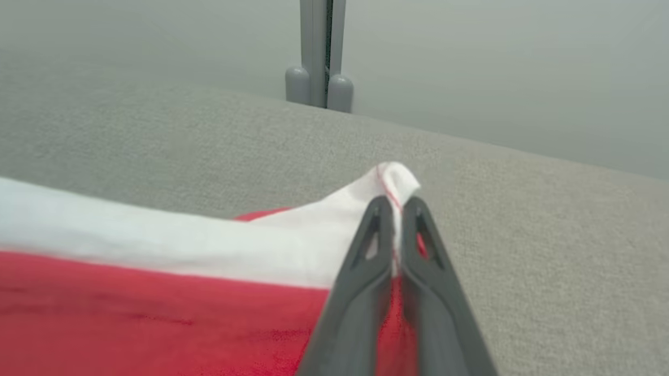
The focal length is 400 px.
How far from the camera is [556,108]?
1.778ft

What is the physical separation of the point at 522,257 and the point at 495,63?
381 mm

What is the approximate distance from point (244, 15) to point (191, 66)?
5.57 inches

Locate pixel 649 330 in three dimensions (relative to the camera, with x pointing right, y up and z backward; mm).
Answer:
(182, -84, -202)

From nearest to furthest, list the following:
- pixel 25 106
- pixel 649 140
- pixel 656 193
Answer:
pixel 656 193, pixel 25 106, pixel 649 140

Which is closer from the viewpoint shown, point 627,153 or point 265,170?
point 265,170

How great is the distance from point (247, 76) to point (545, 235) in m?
0.543

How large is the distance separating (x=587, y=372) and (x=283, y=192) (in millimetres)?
206

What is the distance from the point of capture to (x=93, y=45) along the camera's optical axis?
706mm

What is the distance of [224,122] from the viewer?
330 mm

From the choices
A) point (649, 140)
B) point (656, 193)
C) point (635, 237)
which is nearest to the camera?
point (635, 237)

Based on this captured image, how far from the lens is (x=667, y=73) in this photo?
459 millimetres

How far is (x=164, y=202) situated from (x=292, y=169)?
0.081 meters

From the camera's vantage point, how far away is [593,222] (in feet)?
0.865

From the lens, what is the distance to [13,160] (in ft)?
0.925

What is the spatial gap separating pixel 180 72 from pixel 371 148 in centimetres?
49.3

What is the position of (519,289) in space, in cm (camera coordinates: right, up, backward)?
(10.9, -6.0, -22.0)

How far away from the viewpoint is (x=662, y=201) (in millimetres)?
290

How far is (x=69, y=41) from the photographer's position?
28.13 inches

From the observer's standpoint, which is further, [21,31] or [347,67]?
[21,31]

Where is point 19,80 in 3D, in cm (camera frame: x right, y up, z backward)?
(-25.6, 8.8, -36.0)

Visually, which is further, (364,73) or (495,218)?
(364,73)

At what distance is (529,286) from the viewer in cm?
22.2
